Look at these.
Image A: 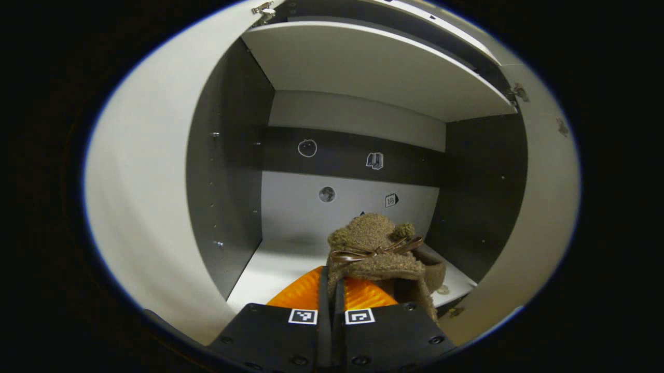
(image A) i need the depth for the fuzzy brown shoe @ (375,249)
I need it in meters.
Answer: I'd estimate 0.128 m.
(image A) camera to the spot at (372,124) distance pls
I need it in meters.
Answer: Roughly 0.357 m.
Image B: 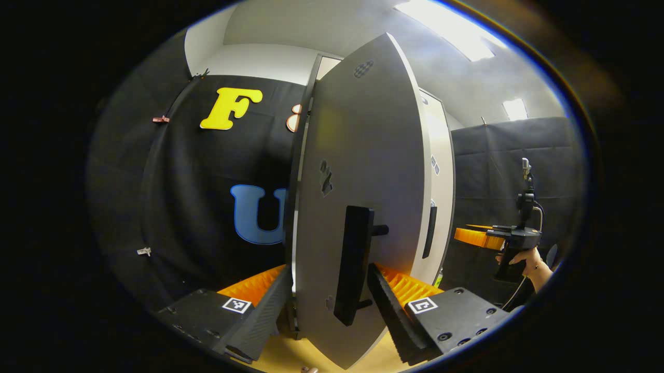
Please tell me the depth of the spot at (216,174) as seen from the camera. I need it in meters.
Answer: It's 0.620 m away.
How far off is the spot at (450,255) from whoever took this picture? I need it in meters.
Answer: The spot at (450,255) sits about 0.954 m away.
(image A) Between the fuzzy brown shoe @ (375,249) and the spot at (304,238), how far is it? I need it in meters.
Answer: Somewhere around 0.305 m.
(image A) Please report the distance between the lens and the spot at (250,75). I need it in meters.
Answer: That's 0.175 m.
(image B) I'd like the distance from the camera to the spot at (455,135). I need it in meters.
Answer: Maybe 1.047 m.
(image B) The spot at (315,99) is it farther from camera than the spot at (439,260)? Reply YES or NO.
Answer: NO
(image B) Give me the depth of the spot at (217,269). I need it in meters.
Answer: I'd estimate 0.592 m.
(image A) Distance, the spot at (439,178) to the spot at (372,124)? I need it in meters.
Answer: It comes to 0.256 m.
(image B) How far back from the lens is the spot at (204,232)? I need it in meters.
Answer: Around 0.582 m.
